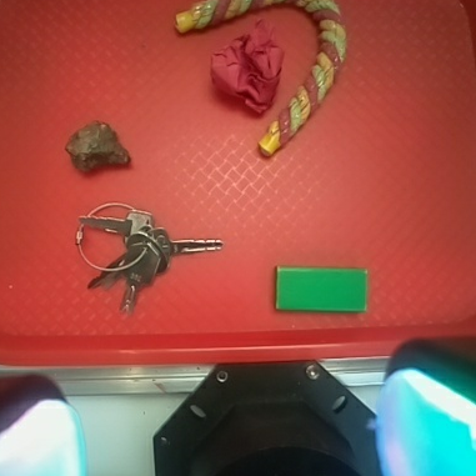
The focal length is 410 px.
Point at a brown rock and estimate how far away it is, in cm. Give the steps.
Location: (96, 146)
Edge pixels: (72, 162), (119, 138)
Size in pixels = √((119 - 72)² + (162 - 138)²) = 53 px
True size ≈ 3.5 cm
Distance = focal length × true size / size in pixels = 410 × 3.5 / 53 = 27.1 cm
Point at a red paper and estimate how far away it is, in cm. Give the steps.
Location: (249, 66)
Edge pixels: (224, 94), (282, 50)
Size in pixels = √((282 - 224)² + (94 - 50)²) = 73 px
True size ≈ 4.6 cm
Distance = focal length × true size / size in pixels = 410 × 4.6 / 73 = 25.8 cm
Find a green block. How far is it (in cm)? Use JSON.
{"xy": [321, 289], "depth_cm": 27.7}
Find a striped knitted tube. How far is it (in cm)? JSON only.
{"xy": [326, 71], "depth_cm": 28.2}
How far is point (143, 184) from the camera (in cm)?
28.8
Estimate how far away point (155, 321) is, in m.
0.28
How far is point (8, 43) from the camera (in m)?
0.29
